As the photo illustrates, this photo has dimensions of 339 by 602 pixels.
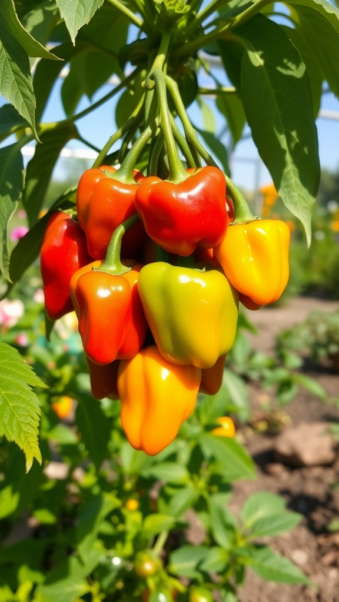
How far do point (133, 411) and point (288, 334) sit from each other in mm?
2375

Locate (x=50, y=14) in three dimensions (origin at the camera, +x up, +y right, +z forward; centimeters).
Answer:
(34, -14, 56)

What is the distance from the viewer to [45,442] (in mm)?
993

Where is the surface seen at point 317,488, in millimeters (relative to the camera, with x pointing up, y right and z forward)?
(-828, 654, 2080)

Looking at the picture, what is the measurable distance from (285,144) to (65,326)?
2.18 m

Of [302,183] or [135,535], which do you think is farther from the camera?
[135,535]

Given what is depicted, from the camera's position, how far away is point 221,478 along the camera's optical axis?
1296 mm

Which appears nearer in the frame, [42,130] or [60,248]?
[60,248]

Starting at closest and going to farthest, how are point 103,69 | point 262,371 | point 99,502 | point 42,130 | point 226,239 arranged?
1. point 226,239
2. point 42,130
3. point 103,69
4. point 99,502
5. point 262,371

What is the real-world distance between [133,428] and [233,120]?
1.96 feet

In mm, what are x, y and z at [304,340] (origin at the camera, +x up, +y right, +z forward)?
(-283, 978, 3410)

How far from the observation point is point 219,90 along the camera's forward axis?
2.39ft

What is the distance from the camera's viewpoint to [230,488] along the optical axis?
4.39 ft

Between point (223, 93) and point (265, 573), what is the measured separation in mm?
1029

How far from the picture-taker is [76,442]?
126 cm

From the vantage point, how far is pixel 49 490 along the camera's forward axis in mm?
1296

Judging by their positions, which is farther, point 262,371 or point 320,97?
point 262,371

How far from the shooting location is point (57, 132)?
69cm

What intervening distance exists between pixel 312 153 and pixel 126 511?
101cm

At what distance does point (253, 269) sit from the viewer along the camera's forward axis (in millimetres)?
497

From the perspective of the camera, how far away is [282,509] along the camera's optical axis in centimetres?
131

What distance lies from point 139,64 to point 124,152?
0.15 m

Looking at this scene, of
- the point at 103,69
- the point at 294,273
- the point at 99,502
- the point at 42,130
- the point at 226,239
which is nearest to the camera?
the point at 226,239
